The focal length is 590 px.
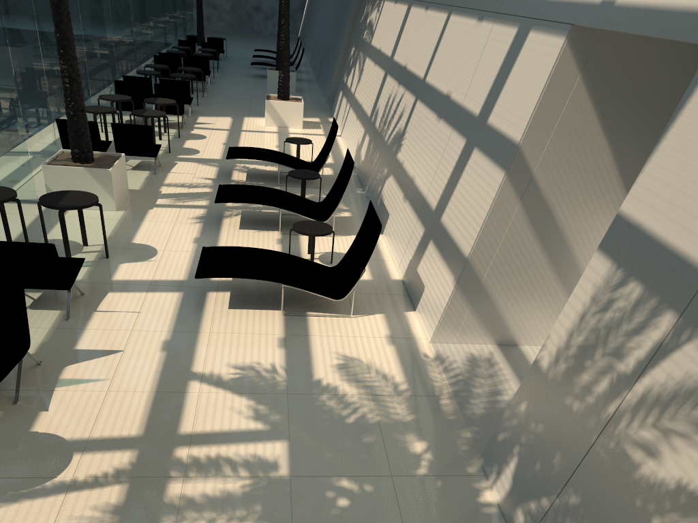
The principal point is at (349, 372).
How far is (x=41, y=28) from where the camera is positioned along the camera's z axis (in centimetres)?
1048

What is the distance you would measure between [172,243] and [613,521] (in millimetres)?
7007

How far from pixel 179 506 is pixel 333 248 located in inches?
214

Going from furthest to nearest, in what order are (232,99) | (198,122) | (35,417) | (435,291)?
(232,99), (198,122), (435,291), (35,417)

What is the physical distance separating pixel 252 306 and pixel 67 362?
2.19 meters

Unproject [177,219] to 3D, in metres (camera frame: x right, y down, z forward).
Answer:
(-2.68, -2.39, 9.31)

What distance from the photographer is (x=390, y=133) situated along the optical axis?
10.5 m

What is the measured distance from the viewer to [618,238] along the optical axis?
393 cm

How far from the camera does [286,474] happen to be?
474 cm

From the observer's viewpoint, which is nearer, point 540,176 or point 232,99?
point 540,176

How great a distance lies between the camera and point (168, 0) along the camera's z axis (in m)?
22.2

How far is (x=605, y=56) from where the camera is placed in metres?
5.28

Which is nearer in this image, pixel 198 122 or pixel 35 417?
pixel 35 417

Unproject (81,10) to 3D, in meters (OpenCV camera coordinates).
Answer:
(-5.74, -7.76, 12.74)

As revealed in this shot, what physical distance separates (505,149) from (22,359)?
4945mm

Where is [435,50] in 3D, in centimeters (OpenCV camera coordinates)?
(129, -479, 885)

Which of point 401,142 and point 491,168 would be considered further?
point 401,142

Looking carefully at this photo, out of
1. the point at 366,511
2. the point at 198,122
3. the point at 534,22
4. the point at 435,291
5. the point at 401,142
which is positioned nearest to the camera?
the point at 366,511

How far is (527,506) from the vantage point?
4.29m

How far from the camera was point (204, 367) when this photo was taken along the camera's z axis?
19.4 feet

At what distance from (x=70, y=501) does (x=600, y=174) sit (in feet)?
18.3

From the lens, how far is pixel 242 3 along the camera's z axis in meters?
40.1

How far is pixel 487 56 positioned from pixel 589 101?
1.86 m
